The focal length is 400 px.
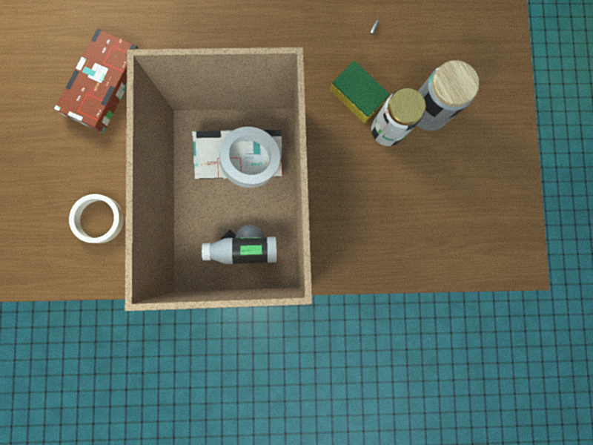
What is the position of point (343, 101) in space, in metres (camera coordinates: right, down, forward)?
(0.096, -0.246, 0.811)

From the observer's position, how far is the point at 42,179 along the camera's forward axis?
783 millimetres

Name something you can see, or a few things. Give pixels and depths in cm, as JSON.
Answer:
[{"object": "box", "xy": [97, 81], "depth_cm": 76.8}, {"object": "sponge", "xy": [359, 91], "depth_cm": 78.1}, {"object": "bottle", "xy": [241, 251], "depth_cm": 67.8}]

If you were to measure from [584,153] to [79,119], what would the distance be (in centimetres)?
176.2

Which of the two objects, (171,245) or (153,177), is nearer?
(153,177)

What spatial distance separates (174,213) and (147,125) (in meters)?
0.198

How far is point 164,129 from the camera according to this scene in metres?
0.737

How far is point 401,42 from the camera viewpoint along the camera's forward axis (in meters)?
0.835

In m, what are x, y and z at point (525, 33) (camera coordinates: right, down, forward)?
(0.488, -0.404, 0.847)

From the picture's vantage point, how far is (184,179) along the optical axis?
2.590 ft

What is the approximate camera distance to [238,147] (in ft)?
2.458

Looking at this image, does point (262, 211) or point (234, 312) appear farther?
point (234, 312)

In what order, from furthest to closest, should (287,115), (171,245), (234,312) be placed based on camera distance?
(234,312) → (287,115) → (171,245)

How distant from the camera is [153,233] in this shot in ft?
2.151

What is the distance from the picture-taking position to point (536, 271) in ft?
2.620

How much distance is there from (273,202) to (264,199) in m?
0.019

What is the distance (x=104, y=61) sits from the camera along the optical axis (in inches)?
30.41

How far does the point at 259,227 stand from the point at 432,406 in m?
1.112
